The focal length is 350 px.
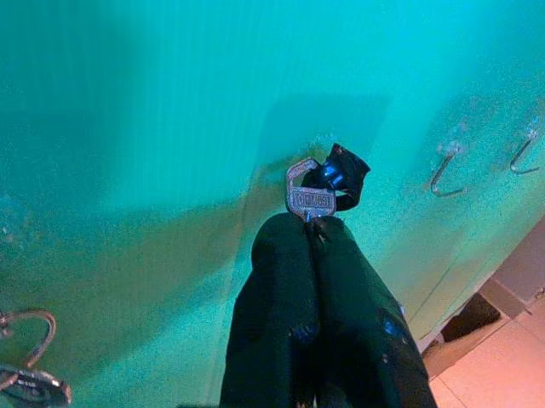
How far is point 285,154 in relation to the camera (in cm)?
10.8

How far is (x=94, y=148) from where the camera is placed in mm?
77

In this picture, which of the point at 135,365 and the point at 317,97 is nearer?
the point at 317,97

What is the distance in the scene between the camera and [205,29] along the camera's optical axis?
0.243 ft

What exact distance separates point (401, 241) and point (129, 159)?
6.82 inches

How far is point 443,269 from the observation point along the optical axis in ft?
1.057

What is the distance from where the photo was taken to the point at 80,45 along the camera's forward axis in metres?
0.065

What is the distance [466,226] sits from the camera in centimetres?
27.7

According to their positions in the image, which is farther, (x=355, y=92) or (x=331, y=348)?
(x=355, y=92)

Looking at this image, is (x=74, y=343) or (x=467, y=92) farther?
(x=467, y=92)

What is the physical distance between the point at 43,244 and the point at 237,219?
5.4 cm

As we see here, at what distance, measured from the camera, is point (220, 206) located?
109 millimetres

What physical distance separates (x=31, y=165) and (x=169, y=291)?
0.065m

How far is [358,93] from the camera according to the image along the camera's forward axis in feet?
0.355

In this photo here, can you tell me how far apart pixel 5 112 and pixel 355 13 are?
0.271ft

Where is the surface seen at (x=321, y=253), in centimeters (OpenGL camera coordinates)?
(1.0, -1.1, -7.8)

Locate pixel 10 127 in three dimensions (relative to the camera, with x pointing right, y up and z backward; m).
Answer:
(-0.050, 0.014, -0.066)
